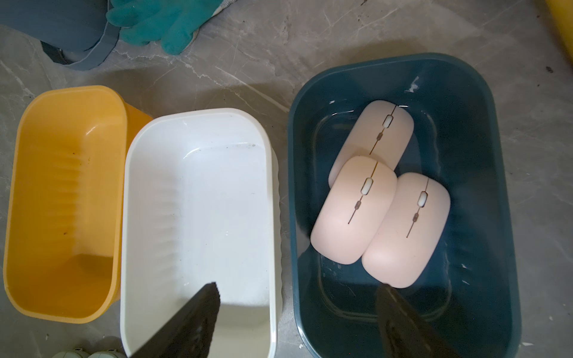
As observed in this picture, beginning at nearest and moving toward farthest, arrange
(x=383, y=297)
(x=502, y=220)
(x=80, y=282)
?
(x=383, y=297) < (x=502, y=220) < (x=80, y=282)

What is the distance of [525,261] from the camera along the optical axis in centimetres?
19.9

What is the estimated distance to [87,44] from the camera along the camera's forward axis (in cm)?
29.4

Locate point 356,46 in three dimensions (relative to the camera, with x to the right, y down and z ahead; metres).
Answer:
(0.080, -0.151, 0.245)

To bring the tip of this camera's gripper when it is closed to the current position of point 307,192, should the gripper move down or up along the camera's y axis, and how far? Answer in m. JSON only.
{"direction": "up", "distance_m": 0.037}

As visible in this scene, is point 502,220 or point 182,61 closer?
point 502,220

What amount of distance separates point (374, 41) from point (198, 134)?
236 millimetres

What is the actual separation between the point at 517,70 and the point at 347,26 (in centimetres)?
18.7

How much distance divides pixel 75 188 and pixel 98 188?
33 millimetres

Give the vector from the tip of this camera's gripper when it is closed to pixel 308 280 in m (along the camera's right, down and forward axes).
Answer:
(0.017, 0.045, 0.108)

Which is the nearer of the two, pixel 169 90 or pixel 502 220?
pixel 502 220

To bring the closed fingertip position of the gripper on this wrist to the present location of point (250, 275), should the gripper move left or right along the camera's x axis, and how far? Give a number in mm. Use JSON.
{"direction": "left", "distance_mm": 50}

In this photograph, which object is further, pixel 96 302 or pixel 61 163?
pixel 61 163

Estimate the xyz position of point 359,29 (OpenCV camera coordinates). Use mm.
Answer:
(84, -173, 247)

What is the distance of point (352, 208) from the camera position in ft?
0.625

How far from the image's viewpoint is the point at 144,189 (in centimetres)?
22.5

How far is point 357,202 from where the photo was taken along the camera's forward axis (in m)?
0.188

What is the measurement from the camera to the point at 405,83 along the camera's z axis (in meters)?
0.195

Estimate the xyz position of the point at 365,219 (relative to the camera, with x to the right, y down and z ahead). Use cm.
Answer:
(7.1, 3.5, 19.1)

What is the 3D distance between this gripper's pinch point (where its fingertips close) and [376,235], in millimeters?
134

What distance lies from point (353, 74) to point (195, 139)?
0.190 metres

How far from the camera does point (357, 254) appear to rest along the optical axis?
20.4cm

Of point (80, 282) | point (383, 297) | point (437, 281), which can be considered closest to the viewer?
point (383, 297)

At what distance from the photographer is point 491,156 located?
0.506 feet

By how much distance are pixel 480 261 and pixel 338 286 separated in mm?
129

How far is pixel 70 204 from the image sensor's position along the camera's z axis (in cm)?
28.8

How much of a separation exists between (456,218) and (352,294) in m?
0.127
